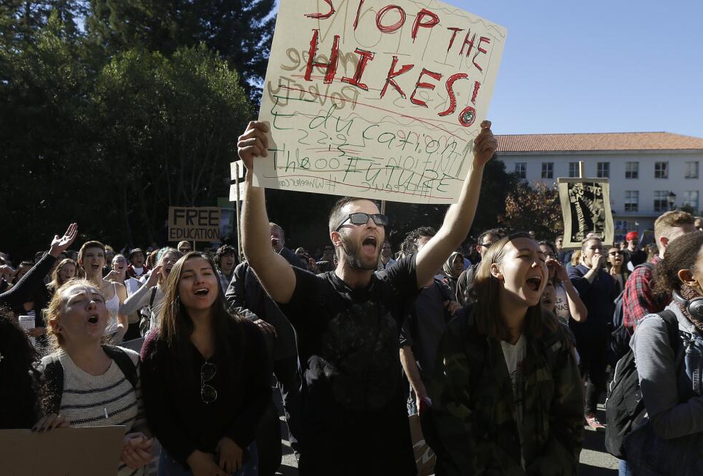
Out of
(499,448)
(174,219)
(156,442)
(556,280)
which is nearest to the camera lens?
(499,448)

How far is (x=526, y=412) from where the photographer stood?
6.94 ft

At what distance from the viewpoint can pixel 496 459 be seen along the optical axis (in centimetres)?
204

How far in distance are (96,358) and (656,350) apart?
7.55ft

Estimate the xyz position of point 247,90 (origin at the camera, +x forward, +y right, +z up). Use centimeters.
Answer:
(3005, -568, 806)

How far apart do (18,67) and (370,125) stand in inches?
861

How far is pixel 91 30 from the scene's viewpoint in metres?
27.5

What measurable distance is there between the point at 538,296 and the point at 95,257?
4.31 metres

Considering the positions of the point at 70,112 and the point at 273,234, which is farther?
the point at 70,112

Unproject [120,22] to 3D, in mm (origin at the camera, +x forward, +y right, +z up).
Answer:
(27288, -11604, 10783)

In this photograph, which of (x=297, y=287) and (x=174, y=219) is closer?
(x=297, y=287)

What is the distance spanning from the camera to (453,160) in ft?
8.88

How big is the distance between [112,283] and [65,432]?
4211 mm

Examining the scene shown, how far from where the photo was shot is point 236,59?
1151 inches

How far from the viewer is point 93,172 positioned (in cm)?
2052

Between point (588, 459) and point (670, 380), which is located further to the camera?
point (588, 459)

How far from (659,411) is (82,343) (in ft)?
7.69

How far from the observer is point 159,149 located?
2258 centimetres

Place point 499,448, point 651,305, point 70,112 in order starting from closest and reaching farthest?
1. point 499,448
2. point 651,305
3. point 70,112

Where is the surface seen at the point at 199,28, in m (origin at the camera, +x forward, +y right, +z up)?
(27.97, -7.75, 10.68)

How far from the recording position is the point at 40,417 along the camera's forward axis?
74.0 inches

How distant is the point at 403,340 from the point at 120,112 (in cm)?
2043

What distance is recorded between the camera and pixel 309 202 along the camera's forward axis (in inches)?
1142
